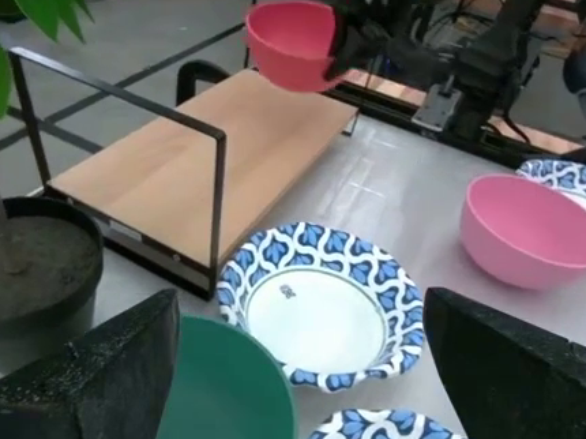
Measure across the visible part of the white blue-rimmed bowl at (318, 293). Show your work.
Real span ~ 18.3 cm
Edge pixels: (254, 234), (397, 374)
Span in the image = sqrt((397 - 254)**2 + (374 - 234)**2) = 200 px
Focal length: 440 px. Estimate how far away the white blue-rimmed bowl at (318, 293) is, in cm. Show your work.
Depth = focal length * real span / span in the image = 440 * 18.3 / 200 = 40.3 cm
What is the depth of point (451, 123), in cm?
73.1
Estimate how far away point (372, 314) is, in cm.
43.0
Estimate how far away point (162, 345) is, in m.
0.092
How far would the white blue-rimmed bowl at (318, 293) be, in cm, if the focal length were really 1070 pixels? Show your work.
Depth = focal length * real span / span in the image = 1070 * 18.3 / 200 = 97.9 cm
